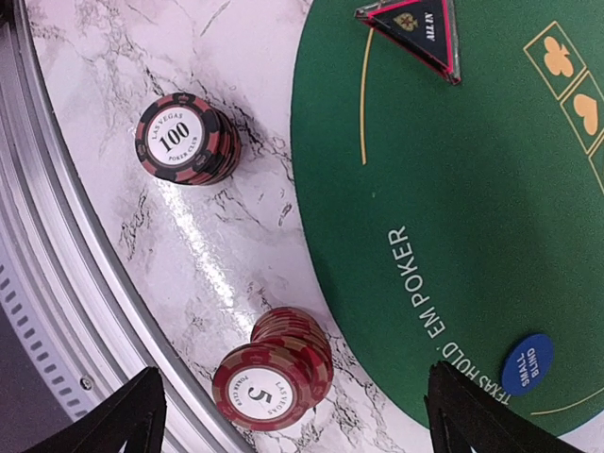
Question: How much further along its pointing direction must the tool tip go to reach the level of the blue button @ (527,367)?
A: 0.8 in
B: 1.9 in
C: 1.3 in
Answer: B

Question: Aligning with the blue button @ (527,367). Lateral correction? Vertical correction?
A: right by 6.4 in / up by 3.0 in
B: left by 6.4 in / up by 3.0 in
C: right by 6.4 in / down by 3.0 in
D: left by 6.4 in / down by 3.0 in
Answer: C

